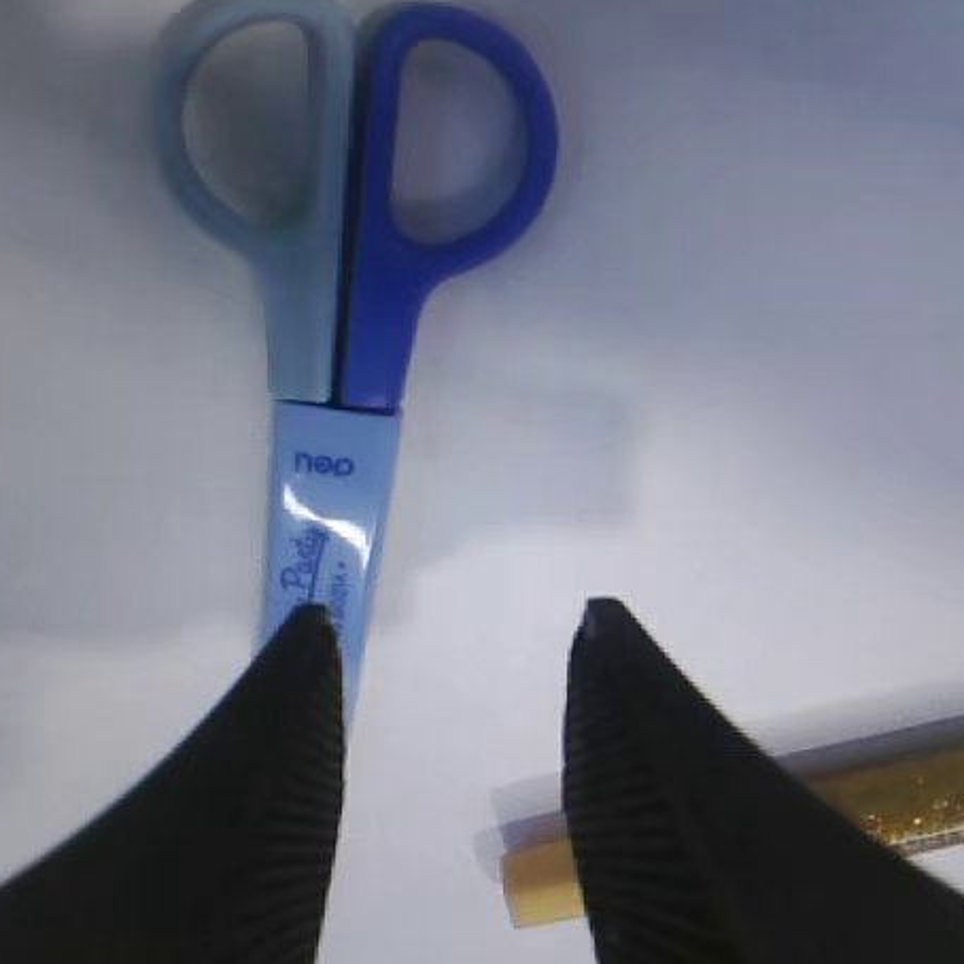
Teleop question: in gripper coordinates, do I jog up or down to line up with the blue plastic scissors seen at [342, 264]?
up
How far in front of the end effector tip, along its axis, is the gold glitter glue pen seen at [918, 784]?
about 2.4 centimeters
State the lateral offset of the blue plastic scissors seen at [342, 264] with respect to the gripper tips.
left: 1.3 centimeters
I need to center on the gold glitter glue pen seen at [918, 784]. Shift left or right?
right
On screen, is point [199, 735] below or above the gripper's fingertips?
below
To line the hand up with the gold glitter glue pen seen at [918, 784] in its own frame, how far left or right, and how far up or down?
right: 7.4 centimeters; down: 4.8 centimeters
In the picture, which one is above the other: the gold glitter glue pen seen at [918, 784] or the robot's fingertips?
the robot's fingertips
